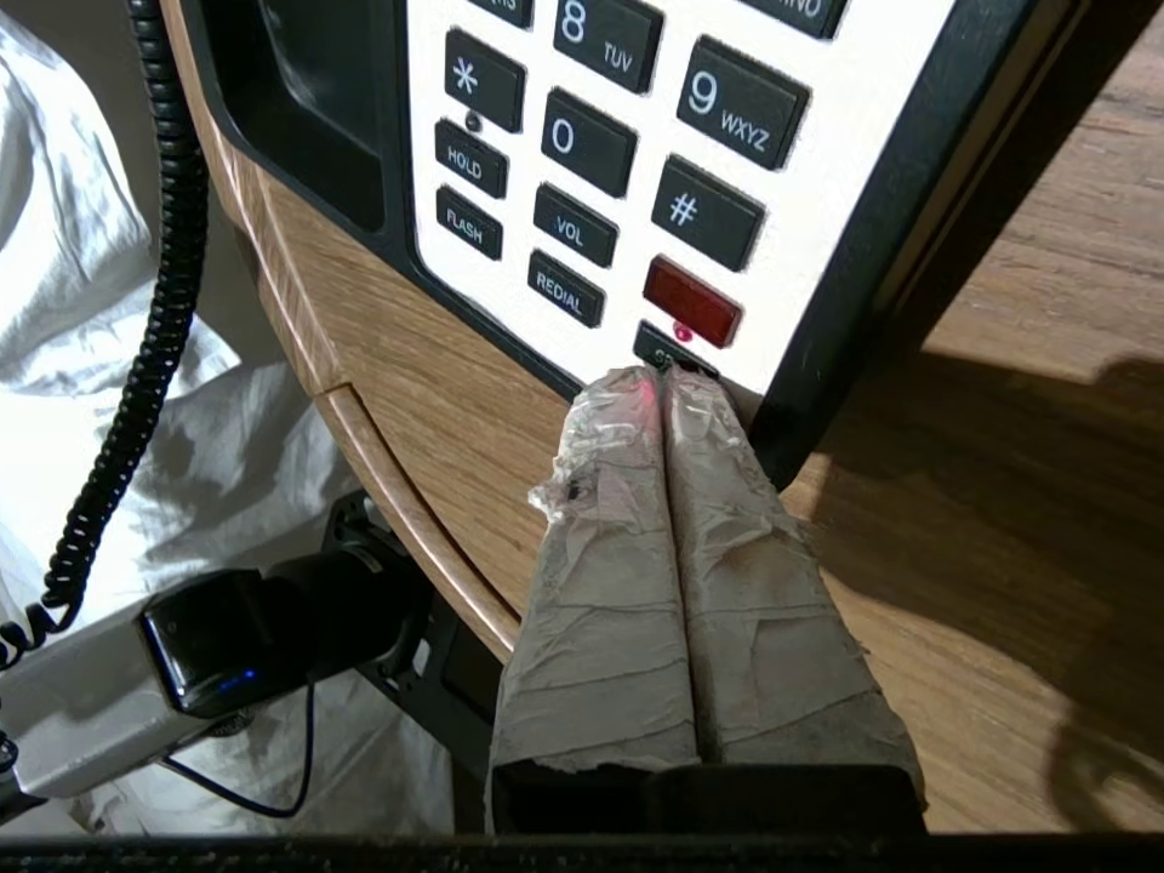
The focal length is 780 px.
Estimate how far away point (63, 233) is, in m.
0.444
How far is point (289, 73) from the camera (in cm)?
15.7
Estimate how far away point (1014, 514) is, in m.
0.122
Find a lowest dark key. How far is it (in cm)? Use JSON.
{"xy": [666, 352], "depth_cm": 11.0}
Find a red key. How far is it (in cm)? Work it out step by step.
Pixel: (692, 301)
Edge pixels: (647, 275), (734, 333)
Size in the image = sqrt((734 - 647)^2 + (333 - 275)^2) = 105 px
Physical size ≈ 1.4 cm
Depth = focal length * physical size / size in the image = 780 * 1.4 / 105 = 10.4 cm
